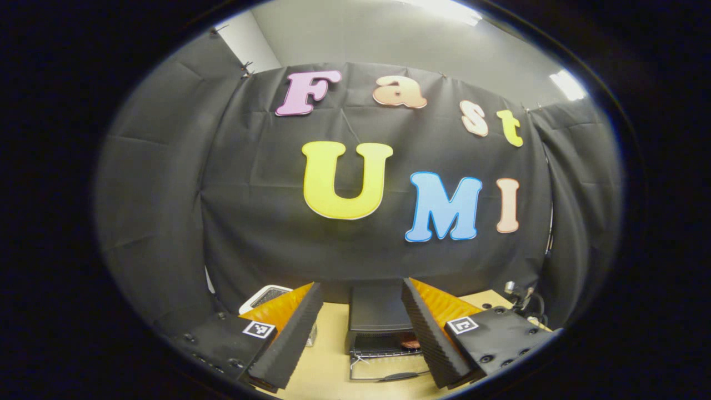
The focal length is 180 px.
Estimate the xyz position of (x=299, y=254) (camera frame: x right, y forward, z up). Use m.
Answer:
(-0.222, 0.649, -0.230)

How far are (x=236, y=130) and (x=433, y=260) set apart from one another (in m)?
1.132

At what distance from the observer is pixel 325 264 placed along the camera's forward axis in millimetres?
656

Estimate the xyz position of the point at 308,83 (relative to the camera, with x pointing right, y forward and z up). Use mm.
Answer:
(-244, 690, 702)

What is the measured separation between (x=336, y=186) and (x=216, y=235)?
599 mm

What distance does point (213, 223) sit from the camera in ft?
1.957

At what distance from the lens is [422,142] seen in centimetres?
68.8

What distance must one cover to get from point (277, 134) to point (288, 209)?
1.243 feet

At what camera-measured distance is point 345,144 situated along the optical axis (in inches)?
27.01

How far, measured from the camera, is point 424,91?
687mm

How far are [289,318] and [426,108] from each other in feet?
3.049

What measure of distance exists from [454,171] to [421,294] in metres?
0.738

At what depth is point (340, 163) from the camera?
681mm

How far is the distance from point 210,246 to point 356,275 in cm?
67.6

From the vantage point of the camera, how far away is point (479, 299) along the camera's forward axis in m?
0.602

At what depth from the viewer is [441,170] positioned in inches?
27.20

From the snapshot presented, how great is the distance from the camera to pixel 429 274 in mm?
671

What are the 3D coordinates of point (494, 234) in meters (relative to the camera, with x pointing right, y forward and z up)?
(0.703, 0.683, -0.177)
